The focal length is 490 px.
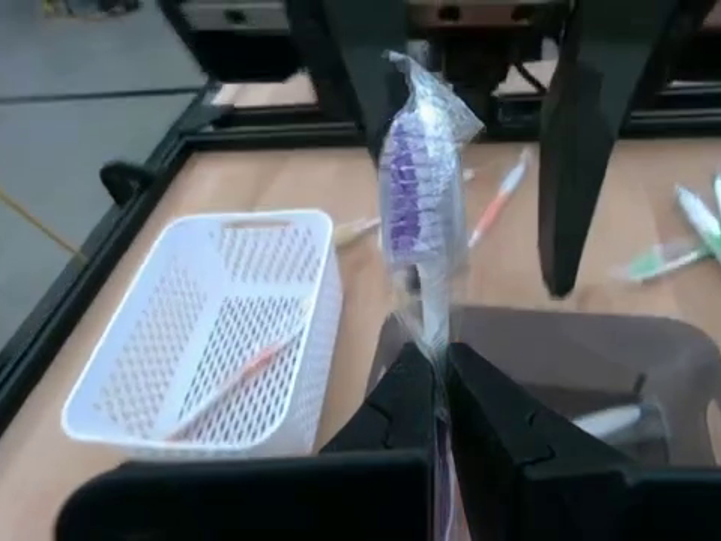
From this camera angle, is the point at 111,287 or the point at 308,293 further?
the point at 111,287

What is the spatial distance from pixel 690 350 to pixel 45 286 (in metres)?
2.044

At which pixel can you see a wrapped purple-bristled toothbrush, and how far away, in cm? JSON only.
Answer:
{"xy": [418, 179], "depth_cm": 9.8}

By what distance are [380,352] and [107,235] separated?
37.0 cm

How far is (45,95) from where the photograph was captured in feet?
9.538

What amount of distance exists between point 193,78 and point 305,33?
9.444 feet

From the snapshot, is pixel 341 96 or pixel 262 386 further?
pixel 262 386

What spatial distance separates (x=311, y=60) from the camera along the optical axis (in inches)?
5.56

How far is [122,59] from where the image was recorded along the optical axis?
304.0 cm

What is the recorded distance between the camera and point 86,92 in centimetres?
283.0

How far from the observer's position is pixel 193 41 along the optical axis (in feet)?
0.495

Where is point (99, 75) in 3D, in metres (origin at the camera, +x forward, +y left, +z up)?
(2.949, 1.520, 1.139)

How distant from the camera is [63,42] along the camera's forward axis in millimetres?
3402

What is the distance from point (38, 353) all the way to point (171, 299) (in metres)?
0.143

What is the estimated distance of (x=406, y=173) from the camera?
0.323 ft

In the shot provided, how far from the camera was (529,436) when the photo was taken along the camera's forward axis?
0.063 meters

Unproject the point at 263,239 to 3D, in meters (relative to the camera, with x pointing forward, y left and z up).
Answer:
(0.413, 0.080, 0.026)

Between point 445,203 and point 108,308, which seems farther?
point 108,308
